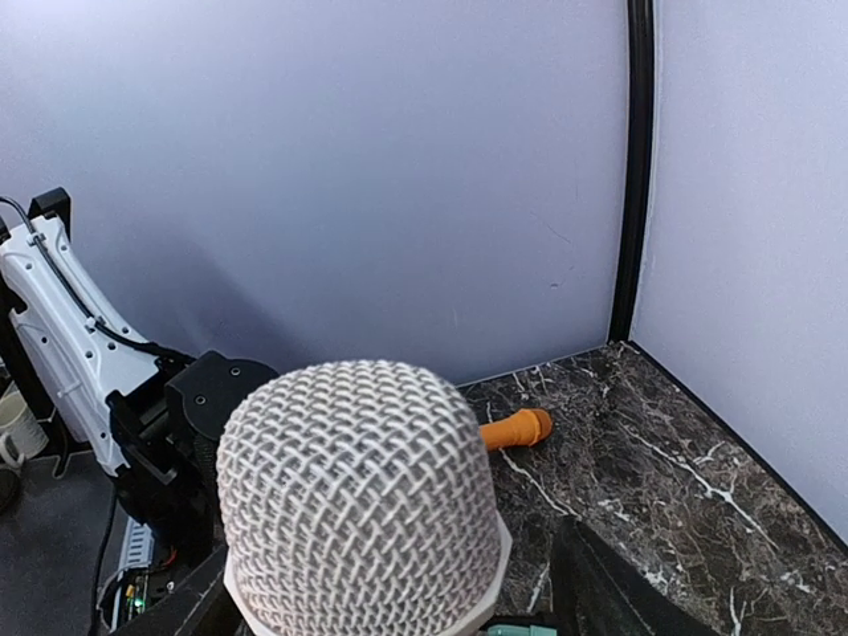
Shift the hand to face the microphone at (366, 530): how much over and up or down? Report lengths in meters.

left by 0.006, up by 0.036

